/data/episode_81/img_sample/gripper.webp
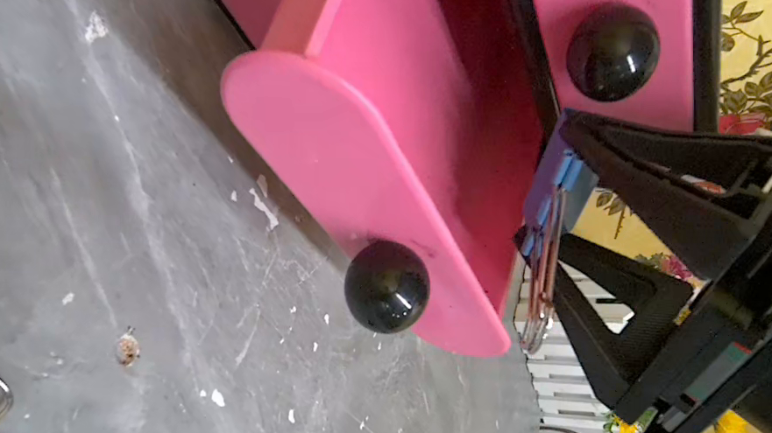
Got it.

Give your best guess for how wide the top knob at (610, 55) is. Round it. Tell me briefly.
Probably around 3 cm.
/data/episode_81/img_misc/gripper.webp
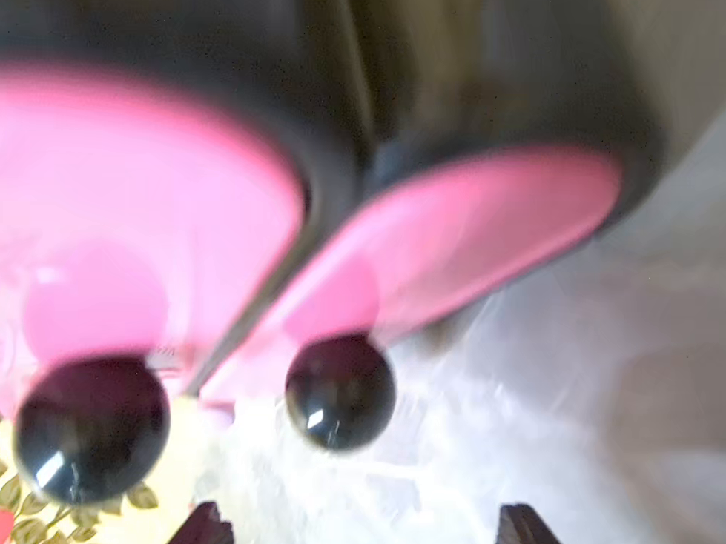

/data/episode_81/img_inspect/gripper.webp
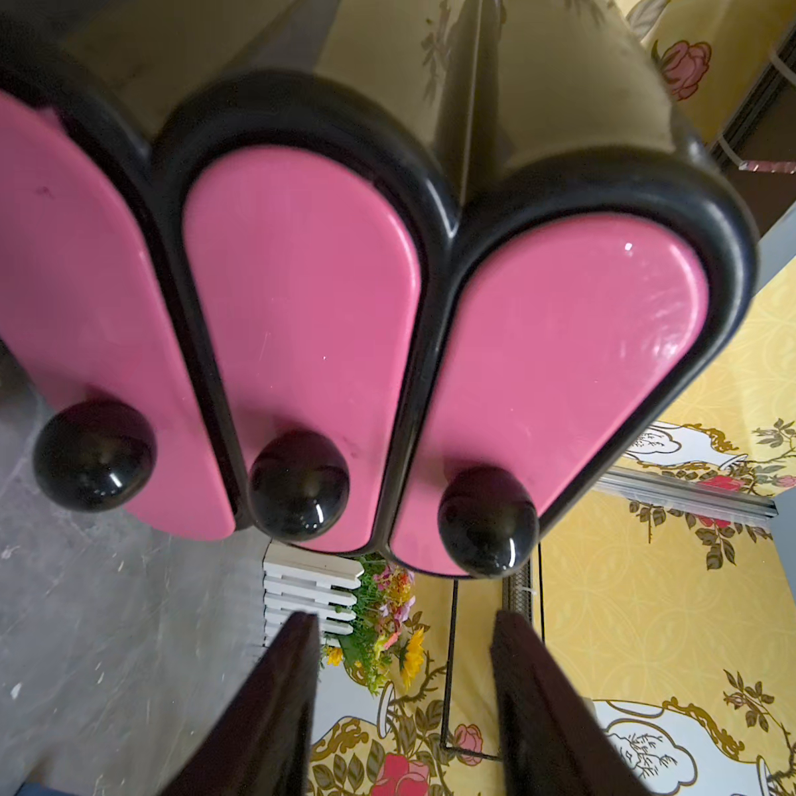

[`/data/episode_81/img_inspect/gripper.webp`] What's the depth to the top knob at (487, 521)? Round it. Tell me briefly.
The depth is 13 cm.
